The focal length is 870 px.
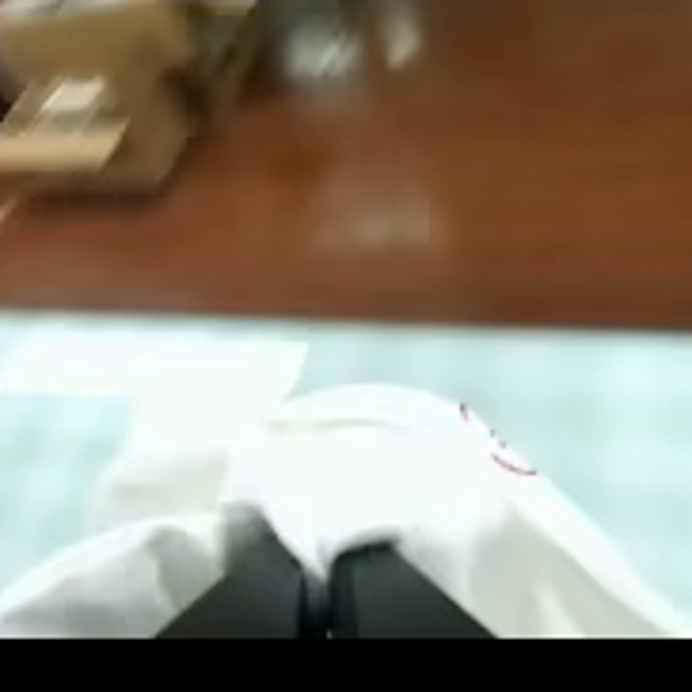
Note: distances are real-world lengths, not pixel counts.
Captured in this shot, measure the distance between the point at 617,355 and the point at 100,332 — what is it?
0.469 m

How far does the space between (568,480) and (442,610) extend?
0.471 m

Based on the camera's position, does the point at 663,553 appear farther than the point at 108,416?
No

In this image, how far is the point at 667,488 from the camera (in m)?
0.567

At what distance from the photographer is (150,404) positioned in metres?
0.748

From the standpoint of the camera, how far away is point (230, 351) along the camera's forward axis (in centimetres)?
76.3

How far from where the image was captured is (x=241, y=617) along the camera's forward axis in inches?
5.36

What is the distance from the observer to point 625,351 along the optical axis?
2.130 ft

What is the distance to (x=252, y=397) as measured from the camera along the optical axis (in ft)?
2.368

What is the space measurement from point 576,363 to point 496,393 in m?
0.063

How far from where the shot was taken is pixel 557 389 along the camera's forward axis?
0.644 meters

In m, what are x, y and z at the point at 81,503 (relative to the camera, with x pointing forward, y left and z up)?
(0.698, 0.215, -0.128)

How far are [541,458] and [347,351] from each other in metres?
0.192

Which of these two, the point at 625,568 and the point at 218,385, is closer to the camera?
the point at 625,568

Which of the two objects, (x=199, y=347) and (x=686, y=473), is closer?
(x=686, y=473)

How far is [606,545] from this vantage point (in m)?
0.549

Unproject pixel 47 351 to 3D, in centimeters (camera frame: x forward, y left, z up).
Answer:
(82.9, 28.7, -0.5)

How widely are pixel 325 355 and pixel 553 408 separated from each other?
0.643 ft

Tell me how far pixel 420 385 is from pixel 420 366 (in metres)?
0.019

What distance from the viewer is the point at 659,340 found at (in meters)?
0.652

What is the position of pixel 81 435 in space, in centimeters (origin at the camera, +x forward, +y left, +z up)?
(74.7, 22.9, -7.8)
